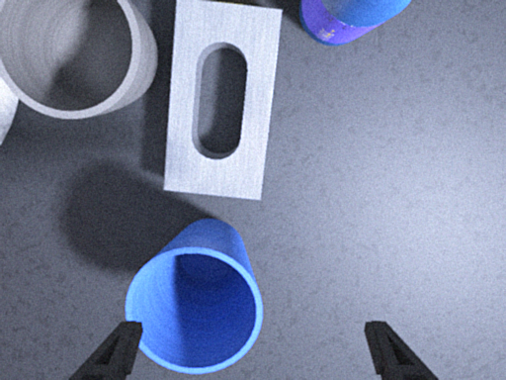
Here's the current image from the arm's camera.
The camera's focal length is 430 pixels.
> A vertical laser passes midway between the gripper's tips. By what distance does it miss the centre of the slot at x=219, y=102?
0.08 m
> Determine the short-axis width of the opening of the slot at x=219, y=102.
0.03 m
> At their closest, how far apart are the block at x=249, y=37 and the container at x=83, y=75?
0.01 m
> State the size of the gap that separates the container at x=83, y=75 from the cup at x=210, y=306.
0.08 m
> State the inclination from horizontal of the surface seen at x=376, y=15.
69 deg
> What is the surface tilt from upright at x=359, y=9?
21 deg
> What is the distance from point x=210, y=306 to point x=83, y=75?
0.17 m
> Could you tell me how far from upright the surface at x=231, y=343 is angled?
7 deg
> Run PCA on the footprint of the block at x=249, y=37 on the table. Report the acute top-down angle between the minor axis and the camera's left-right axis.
8 deg
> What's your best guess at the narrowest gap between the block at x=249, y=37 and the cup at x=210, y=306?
0.02 m
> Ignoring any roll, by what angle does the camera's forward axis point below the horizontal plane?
78 deg
